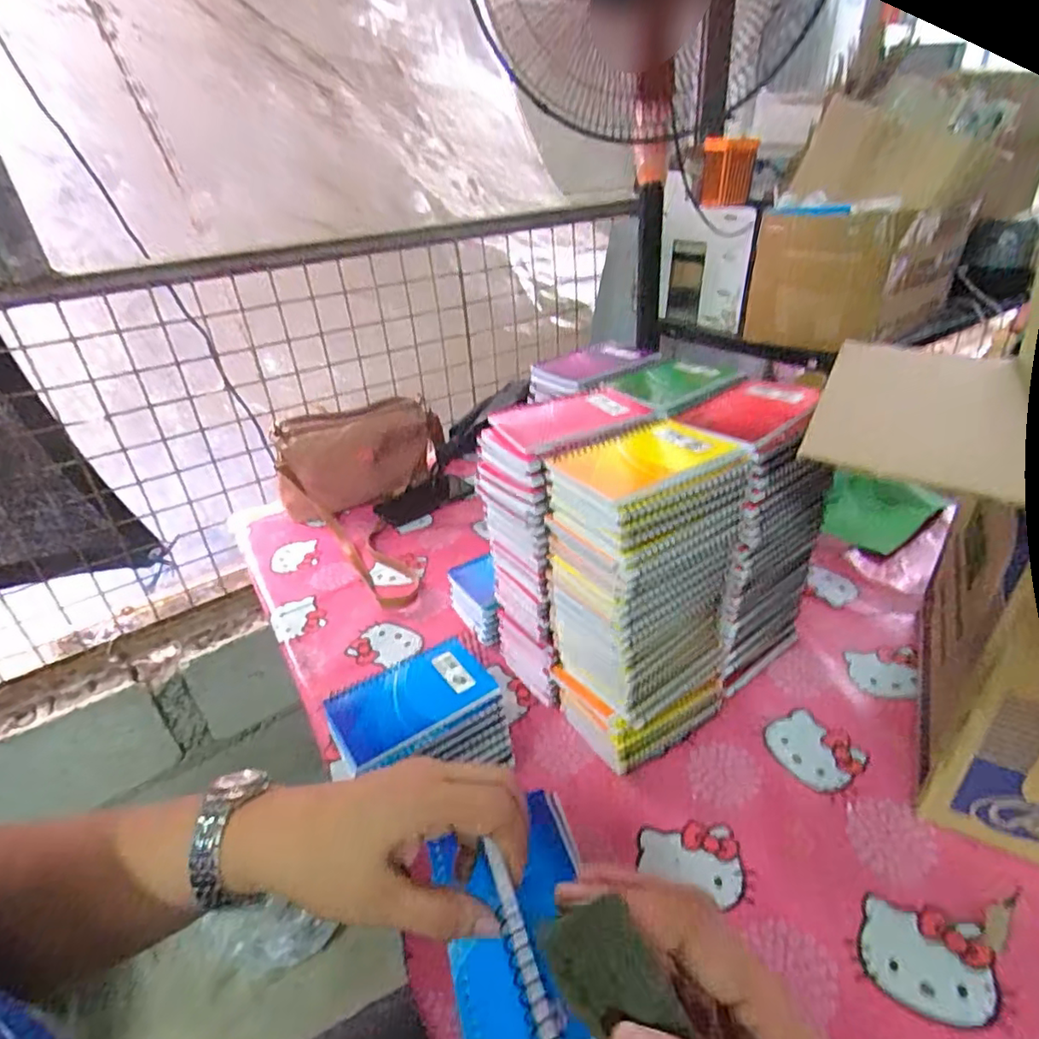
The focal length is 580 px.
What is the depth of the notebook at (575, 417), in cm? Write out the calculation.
Endpoints: (478, 443), (640, 403)
Actual span ≈ 15.3 cm
Apparent span = √((640 - 478)² + (443 - 403)²) = 167 px
Depth = focal length · actual span / apparent span = 580 · 15.3 / 167 = 53.1 cm
